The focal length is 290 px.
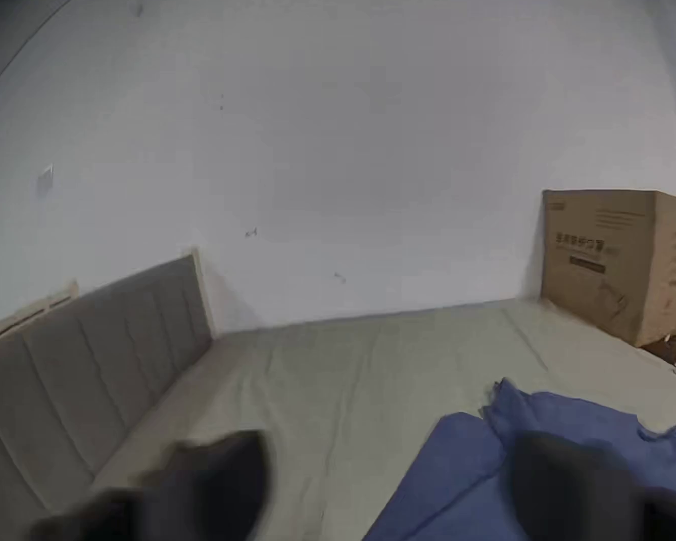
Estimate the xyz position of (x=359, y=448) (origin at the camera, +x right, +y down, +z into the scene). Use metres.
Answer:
(0.030, 0.320, 0.453)

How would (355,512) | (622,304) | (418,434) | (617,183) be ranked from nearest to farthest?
(355,512), (418,434), (622,304), (617,183)

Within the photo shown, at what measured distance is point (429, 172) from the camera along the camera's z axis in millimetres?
1059

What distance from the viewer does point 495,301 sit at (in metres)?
1.127

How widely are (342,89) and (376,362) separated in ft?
3.313

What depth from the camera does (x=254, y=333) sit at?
114.1cm

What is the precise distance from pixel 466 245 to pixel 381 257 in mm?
360

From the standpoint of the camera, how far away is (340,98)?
3.340ft

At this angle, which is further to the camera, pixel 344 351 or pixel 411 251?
pixel 411 251

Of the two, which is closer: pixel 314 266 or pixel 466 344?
pixel 466 344

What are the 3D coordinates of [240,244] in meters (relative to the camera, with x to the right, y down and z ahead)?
(-0.396, -0.109, 1.139)

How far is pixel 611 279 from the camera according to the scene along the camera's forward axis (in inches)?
26.27

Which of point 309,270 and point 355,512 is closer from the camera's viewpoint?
point 355,512

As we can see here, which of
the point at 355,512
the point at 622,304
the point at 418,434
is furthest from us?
the point at 622,304

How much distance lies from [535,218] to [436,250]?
500 millimetres

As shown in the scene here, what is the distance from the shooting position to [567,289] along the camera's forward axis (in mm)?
925

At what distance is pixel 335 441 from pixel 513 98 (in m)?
1.421

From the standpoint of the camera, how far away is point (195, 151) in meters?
1.071

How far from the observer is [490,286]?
1.134m

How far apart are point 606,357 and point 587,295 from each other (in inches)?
14.11

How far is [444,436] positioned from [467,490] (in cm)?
12.8

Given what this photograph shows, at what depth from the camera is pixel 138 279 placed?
0.750m

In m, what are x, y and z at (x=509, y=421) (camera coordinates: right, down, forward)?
(0.321, 0.285, 0.425)
